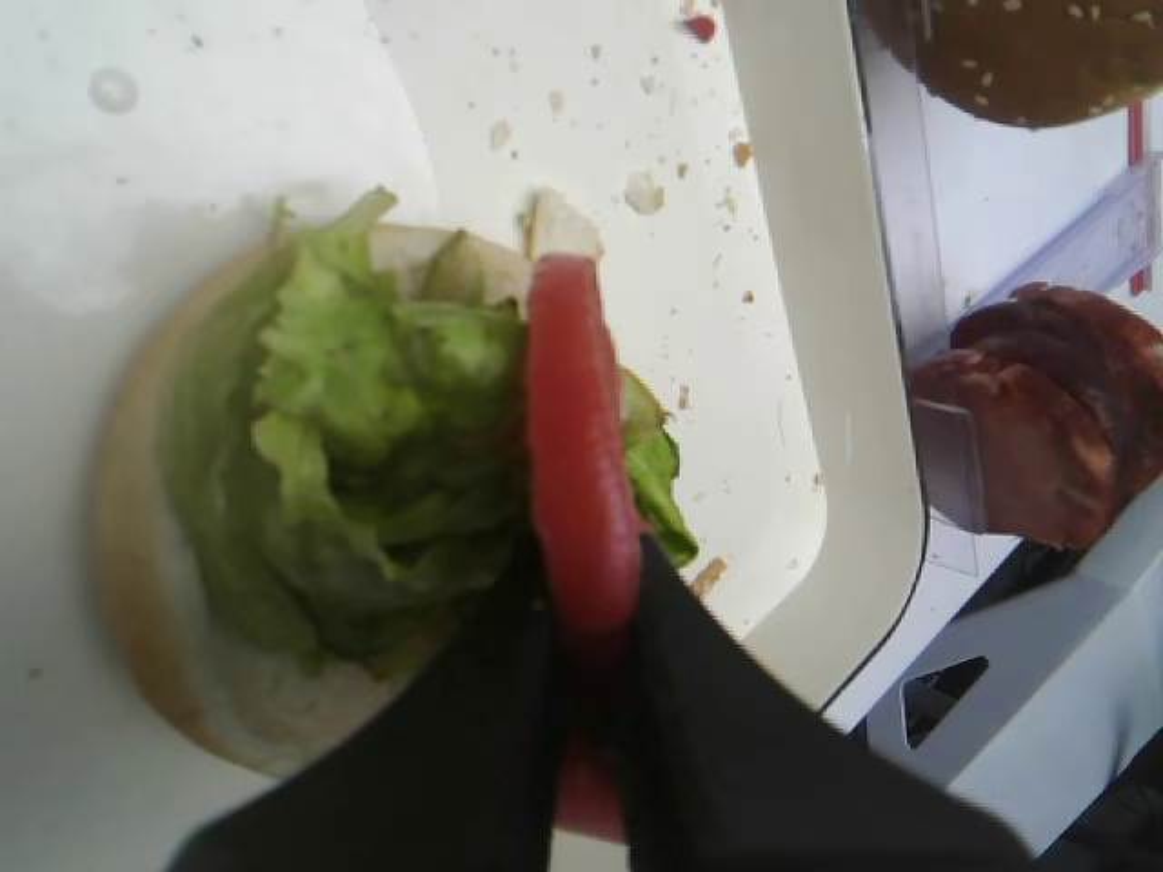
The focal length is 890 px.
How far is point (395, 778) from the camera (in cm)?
6.4
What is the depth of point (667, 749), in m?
0.069
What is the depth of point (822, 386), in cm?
22.3
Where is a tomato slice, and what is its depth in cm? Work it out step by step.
Pixel: (587, 525)
Endpoints: (533, 463), (621, 451)
Apparent size = √((621 − 533)² + (463 − 451)²) = 89 px
True size ≈ 1.0 cm
Distance from the camera = focal length × true size ÷ apparent size = 890 × 1.0 ÷ 89 = 10.0 cm
